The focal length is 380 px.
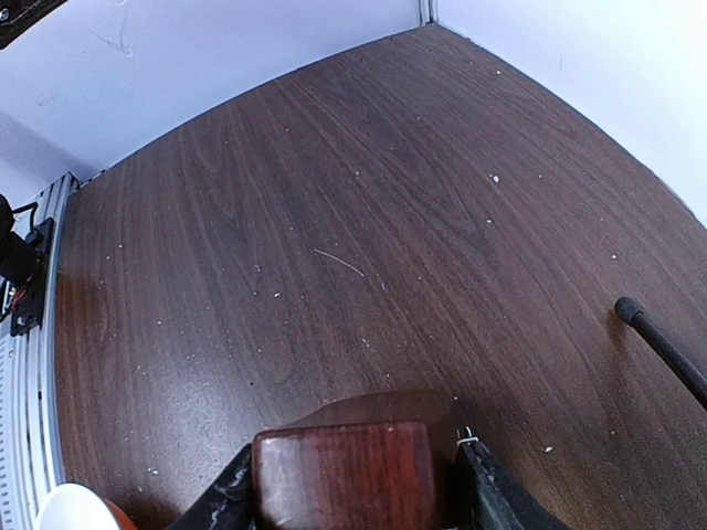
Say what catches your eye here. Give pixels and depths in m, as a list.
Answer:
- metronome [343, 475]: 0.065 m

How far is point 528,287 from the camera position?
11.20 inches

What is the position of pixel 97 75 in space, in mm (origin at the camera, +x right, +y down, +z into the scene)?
(-409, -292, 438)

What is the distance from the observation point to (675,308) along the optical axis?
24.5cm

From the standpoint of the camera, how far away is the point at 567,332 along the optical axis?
0.848 feet

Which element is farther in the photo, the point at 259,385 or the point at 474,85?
the point at 474,85

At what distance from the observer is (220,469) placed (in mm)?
246

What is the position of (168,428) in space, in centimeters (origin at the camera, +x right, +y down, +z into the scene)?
(-16.2, 14.2, 26.9)

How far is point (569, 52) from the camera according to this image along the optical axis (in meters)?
0.366

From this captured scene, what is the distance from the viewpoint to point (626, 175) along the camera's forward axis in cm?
32.6

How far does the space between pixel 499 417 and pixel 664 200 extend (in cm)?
29.2

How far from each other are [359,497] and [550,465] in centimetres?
22.1

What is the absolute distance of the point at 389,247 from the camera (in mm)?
327

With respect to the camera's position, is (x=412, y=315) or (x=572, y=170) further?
(x=572, y=170)

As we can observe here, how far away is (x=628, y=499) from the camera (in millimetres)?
181

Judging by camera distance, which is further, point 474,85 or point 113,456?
point 474,85

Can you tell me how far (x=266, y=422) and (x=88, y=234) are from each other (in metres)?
0.376

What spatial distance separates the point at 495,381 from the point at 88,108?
67.3 cm
